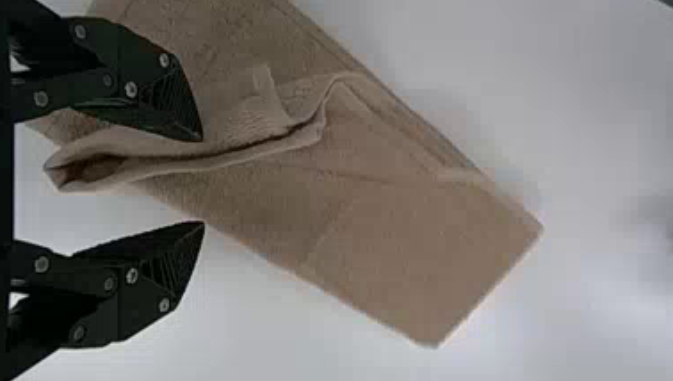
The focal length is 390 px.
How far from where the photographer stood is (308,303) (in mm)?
377

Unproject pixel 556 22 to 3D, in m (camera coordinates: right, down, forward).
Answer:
(0.188, -0.144, 0.324)

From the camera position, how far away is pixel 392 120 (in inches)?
13.12

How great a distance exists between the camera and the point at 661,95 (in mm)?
377

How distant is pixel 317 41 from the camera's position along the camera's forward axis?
1.033 ft

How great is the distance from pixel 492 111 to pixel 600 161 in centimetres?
14.9

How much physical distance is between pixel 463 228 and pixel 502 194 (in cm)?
5.7

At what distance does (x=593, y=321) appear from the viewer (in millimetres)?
499

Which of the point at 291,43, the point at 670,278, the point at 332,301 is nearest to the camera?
the point at 291,43

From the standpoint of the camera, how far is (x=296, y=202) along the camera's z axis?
0.34 meters

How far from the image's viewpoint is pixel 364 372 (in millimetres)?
431

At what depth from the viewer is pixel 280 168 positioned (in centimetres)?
32.8

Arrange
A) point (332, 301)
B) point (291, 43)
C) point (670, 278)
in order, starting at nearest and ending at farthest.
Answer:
point (291, 43)
point (332, 301)
point (670, 278)

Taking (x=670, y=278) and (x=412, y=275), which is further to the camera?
(x=670, y=278)

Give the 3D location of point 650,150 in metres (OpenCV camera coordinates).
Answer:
(0.332, -0.042, 0.404)

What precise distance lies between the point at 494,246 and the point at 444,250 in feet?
0.19

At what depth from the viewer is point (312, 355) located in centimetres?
40.2

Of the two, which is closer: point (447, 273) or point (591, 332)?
point (447, 273)

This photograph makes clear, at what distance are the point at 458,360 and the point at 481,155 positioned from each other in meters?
0.26

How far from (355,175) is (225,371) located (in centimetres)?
23.2

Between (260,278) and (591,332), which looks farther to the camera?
(591,332)

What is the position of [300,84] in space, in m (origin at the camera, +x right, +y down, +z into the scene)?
(-0.030, -0.086, 0.312)

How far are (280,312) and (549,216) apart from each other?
29.7cm
